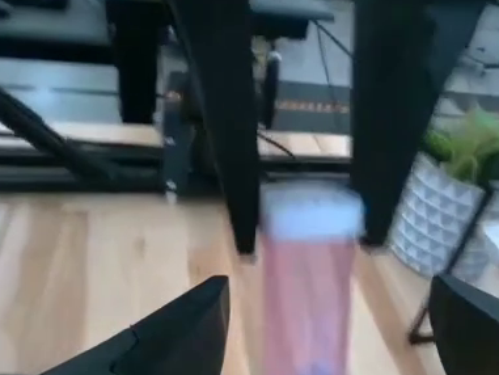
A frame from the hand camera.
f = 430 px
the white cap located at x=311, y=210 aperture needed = 23mm
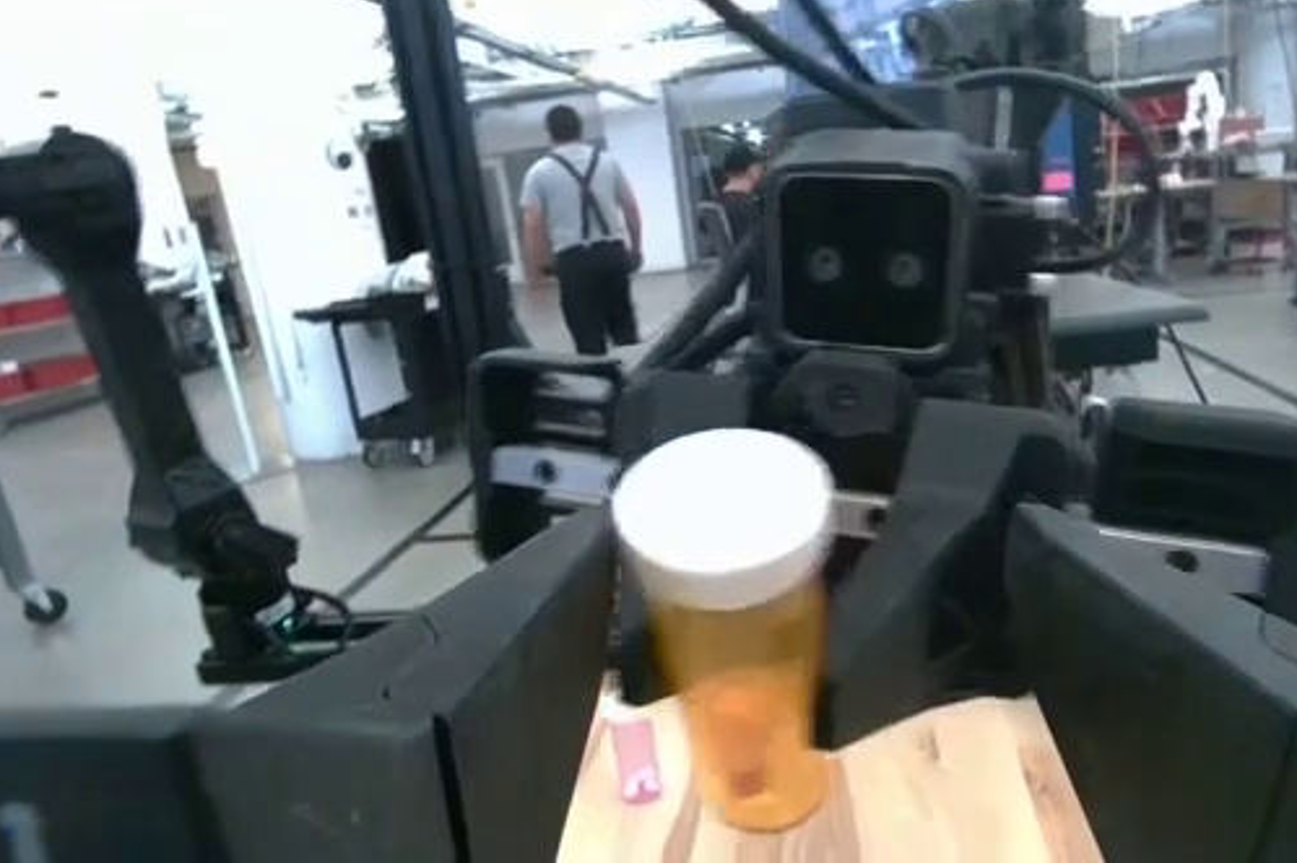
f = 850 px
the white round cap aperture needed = 26mm
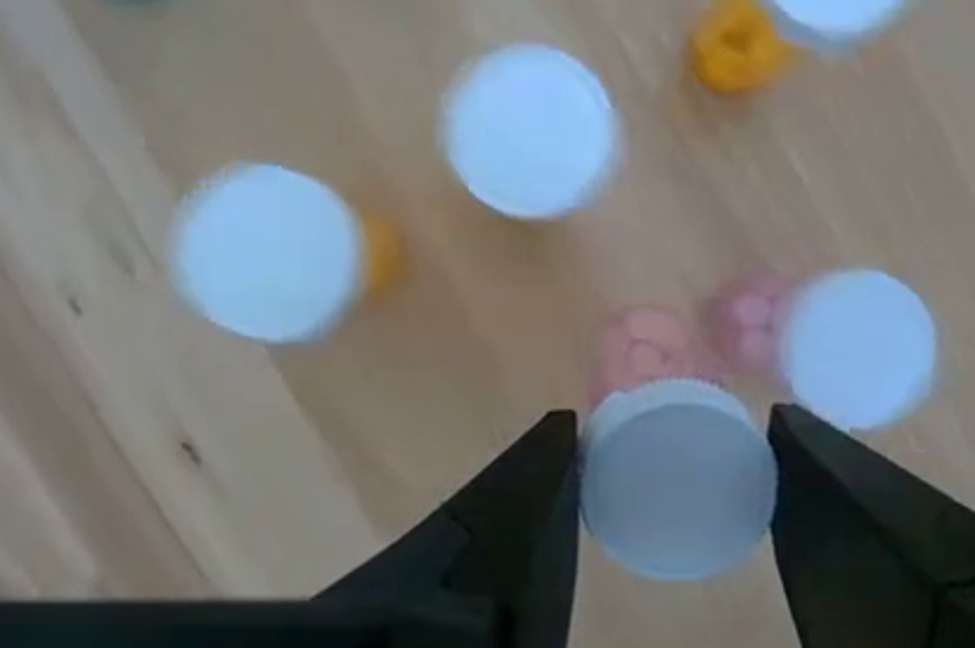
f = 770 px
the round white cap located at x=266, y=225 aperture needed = 28mm
